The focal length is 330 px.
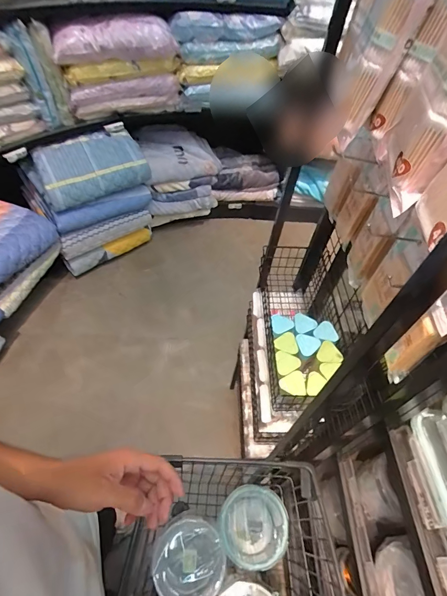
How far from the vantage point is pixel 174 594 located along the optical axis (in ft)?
2.42

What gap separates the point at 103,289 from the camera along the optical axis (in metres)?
1.82

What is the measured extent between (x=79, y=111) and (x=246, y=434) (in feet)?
4.98

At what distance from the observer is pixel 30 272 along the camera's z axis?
150.3 centimetres

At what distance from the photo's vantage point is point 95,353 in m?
1.57

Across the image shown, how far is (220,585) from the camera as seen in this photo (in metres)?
0.74

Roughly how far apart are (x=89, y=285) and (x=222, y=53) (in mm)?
1304

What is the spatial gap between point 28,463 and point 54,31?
145.8cm

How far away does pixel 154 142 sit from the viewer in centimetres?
189.5

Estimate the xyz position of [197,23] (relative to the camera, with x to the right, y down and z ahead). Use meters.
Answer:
(-0.109, -1.149, 1.388)

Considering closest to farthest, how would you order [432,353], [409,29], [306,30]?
[409,29] < [432,353] < [306,30]

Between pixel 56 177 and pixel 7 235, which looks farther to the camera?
pixel 56 177

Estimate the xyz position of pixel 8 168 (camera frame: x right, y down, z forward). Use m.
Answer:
(-0.900, -0.541, 1.387)

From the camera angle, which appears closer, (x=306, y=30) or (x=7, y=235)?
(x=7, y=235)

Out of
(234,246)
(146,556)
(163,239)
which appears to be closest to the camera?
(146,556)

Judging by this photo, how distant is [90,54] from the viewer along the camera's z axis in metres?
1.27

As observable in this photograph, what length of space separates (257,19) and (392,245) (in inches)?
57.77

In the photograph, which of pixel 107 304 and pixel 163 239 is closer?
pixel 107 304

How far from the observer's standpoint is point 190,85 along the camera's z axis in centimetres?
154.9

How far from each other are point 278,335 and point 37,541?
51.7cm

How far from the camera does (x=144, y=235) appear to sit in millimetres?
1900

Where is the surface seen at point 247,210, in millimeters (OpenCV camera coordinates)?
(157, -579, 2185)

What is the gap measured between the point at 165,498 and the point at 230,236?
6.193 feet
